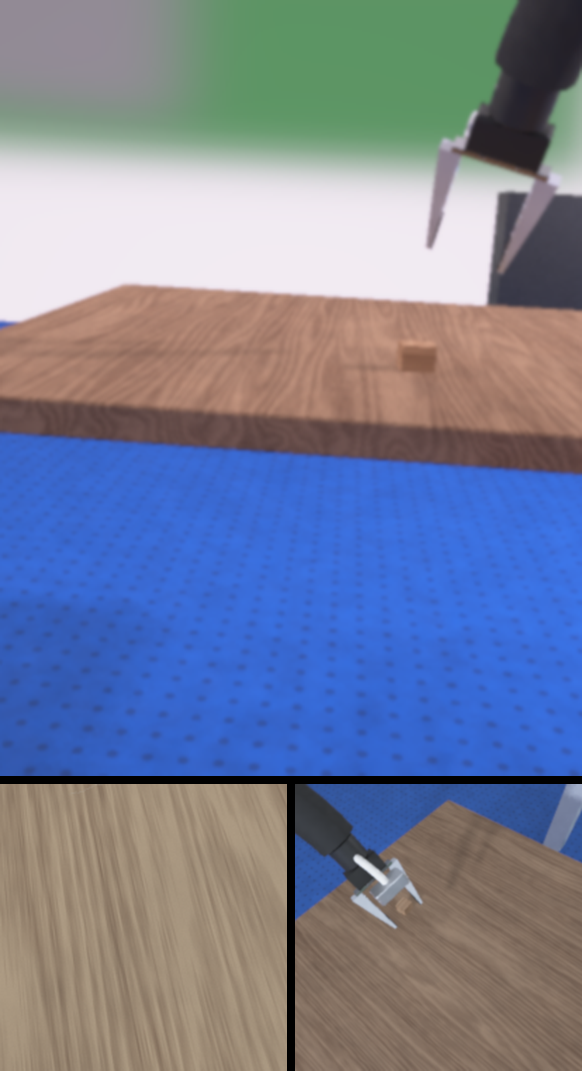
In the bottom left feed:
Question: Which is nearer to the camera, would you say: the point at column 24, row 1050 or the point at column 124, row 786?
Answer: point at column 24, row 1050

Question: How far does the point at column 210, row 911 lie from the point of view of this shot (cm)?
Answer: 23.1

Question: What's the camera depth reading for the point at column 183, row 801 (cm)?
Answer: 25.3

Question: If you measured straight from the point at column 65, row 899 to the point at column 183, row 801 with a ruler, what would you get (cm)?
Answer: 9.0

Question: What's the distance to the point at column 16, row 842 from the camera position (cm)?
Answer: 25.6

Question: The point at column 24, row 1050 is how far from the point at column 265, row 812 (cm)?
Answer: 18.1

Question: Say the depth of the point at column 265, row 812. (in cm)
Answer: 24.6

